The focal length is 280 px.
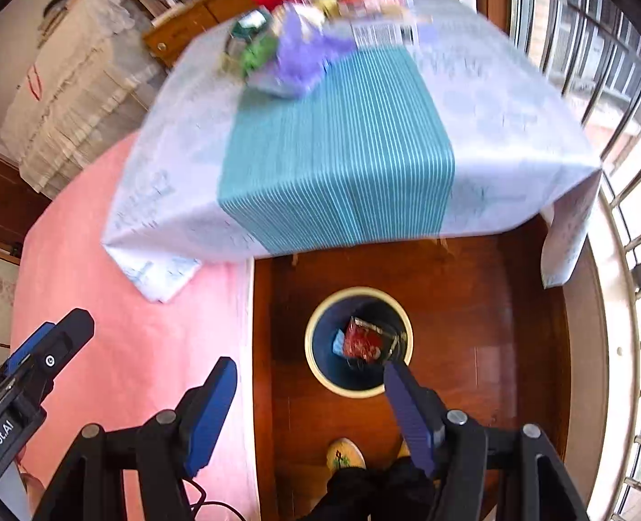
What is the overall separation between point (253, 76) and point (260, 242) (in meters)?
0.206

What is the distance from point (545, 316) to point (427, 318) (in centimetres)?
41.7

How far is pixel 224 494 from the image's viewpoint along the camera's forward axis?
379 millimetres

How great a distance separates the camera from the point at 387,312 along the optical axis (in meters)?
0.643

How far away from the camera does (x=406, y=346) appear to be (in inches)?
21.32

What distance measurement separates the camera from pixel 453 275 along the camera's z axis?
788 mm

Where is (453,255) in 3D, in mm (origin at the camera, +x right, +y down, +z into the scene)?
(418, -25, 805)

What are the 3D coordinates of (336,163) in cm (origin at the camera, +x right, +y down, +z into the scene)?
(1.4, -8.4, 23.2)

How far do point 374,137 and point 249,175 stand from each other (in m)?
0.123

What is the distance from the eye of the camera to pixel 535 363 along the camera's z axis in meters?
0.618

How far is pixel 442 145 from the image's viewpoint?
8.26 inches

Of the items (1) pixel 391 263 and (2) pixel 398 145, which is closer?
(2) pixel 398 145

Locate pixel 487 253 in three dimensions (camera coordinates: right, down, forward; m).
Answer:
(0.535, -0.034, 0.778)

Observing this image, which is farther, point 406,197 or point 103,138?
point 103,138

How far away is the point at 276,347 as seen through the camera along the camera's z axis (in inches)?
34.22

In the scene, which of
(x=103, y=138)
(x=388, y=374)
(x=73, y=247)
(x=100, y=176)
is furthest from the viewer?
(x=103, y=138)

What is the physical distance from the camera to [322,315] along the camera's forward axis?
63.3 centimetres

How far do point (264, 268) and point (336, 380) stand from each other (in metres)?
0.355

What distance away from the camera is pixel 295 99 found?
0.280 meters

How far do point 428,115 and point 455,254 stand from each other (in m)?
0.677

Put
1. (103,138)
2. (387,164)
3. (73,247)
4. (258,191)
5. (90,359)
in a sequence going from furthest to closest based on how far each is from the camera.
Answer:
(103,138) > (73,247) > (90,359) > (258,191) > (387,164)

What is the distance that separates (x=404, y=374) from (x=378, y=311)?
623 mm
